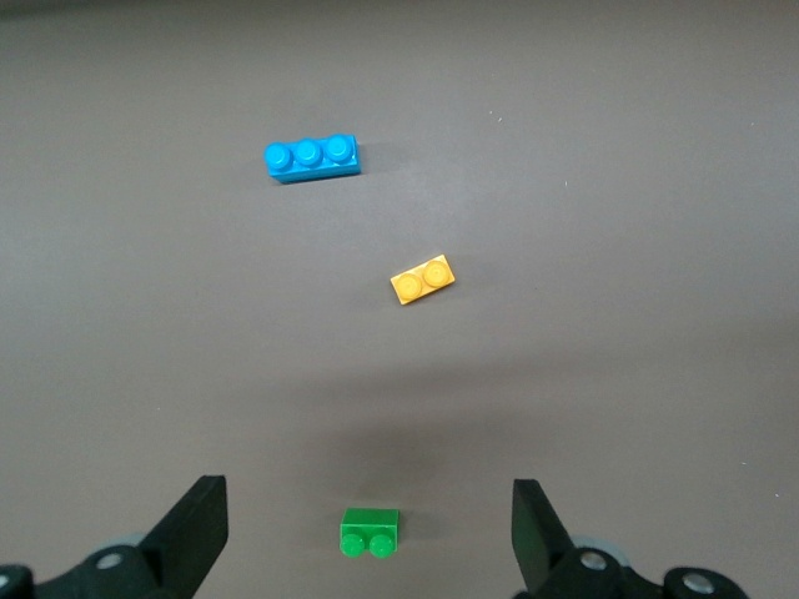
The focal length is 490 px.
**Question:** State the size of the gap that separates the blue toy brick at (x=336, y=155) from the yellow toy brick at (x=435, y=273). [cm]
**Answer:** 12

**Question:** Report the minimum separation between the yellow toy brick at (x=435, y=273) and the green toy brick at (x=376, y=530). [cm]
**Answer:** 24

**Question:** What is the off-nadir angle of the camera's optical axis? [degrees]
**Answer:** 4

